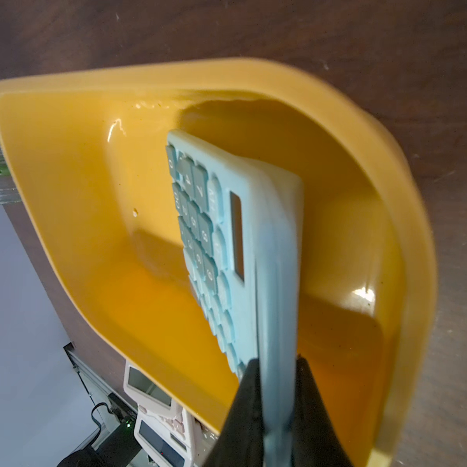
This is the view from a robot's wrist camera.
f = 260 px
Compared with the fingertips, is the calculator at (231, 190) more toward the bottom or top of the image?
top
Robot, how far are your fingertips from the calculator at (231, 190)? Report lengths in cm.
about 6.4 cm
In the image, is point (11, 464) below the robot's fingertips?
yes
